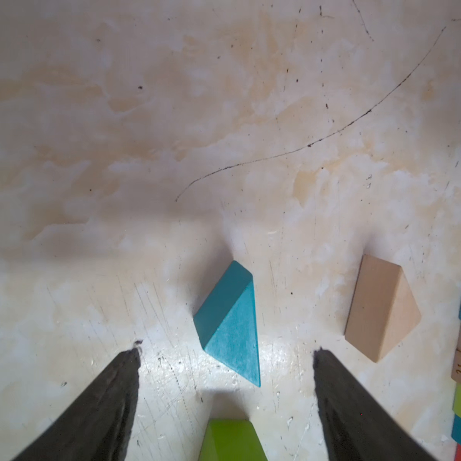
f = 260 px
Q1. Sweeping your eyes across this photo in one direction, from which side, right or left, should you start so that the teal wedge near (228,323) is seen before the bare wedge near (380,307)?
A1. left

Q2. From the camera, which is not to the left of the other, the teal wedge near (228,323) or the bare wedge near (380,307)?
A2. the bare wedge

